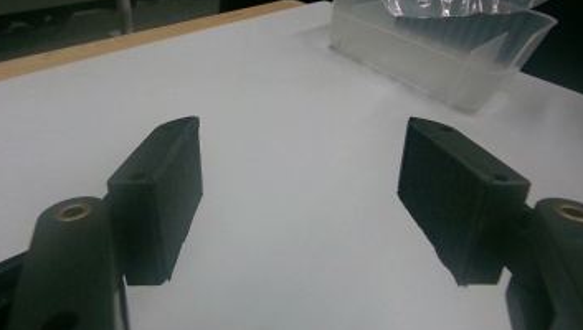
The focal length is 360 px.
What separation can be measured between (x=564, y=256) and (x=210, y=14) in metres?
2.509

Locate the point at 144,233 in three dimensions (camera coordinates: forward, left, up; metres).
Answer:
(0.075, 0.031, -0.014)

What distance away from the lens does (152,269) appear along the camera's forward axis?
79 mm

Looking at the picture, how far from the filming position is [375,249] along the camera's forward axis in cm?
23.9

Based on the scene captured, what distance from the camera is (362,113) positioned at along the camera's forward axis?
0.372 metres

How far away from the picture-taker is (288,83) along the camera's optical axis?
39.5 centimetres

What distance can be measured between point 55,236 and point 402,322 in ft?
0.620

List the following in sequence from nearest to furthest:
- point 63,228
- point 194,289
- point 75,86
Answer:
point 63,228
point 194,289
point 75,86

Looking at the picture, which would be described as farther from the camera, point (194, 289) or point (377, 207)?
point (377, 207)

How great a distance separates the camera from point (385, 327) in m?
0.199

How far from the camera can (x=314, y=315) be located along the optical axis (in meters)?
0.197

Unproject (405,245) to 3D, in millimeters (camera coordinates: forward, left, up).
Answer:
(247, -77, -54)

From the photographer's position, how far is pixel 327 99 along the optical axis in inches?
14.95

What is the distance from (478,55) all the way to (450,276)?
0.274 m

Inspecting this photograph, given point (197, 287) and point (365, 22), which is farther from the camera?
point (365, 22)

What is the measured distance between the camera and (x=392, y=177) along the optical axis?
0.300 m
